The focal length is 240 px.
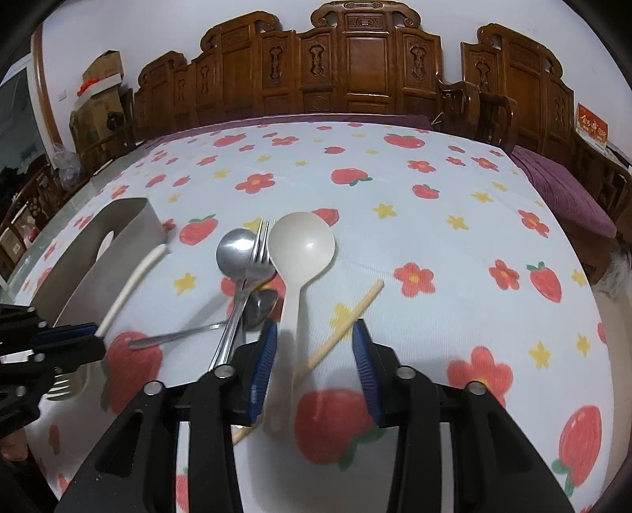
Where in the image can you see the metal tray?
[119,221]

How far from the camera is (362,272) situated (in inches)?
7.60

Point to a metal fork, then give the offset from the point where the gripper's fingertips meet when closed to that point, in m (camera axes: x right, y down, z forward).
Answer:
(259,253), offset (-0.047, -0.047, 0.069)

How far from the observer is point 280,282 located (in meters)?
0.194

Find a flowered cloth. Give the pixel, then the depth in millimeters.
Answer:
[435, 221], 229 millimeters

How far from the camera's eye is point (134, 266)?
0.665 feet

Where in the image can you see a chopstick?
(348, 320)

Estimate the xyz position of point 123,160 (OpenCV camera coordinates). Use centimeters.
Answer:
(-74.1, -41.1, 66.0)

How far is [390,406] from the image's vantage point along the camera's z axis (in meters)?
0.065

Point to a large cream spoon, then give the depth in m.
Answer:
(302, 245), 0.200 m

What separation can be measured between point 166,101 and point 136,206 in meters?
1.633

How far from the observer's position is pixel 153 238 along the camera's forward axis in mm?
224

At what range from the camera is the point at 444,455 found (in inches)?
3.72

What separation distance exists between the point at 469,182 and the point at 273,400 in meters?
0.353

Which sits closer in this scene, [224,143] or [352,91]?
[224,143]

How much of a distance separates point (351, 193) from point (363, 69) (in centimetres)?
101.8

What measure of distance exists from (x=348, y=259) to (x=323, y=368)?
0.095 m

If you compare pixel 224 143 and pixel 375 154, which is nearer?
pixel 375 154

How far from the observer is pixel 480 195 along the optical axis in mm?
259

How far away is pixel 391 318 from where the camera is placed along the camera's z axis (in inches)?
6.41

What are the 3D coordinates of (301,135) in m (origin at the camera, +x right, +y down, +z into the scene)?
(-0.026, -0.261, 0.438)

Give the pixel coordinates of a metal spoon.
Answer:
[235,249]

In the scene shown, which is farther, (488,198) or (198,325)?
(488,198)
